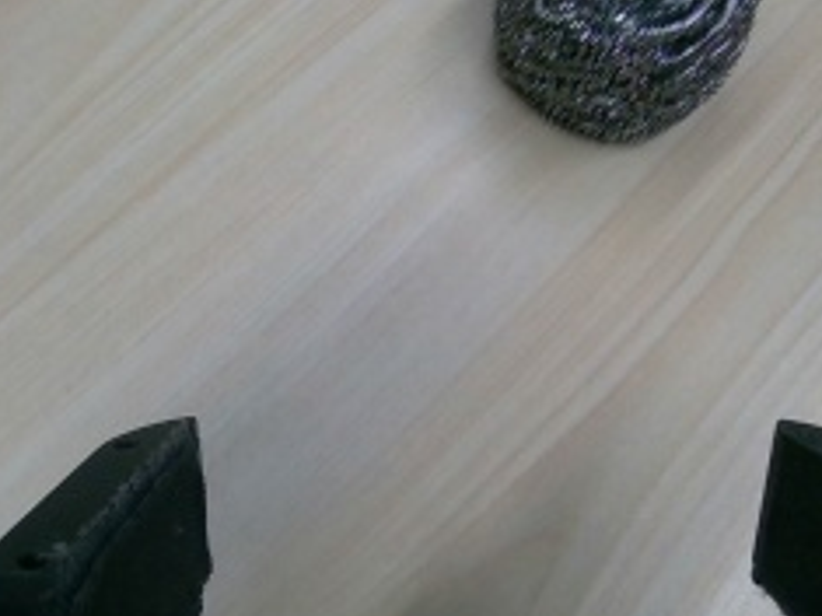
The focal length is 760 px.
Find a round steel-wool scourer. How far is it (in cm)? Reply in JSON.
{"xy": [613, 61], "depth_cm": 15.8}
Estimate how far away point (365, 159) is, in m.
0.181
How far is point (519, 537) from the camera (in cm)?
15.4
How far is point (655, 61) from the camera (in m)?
0.156
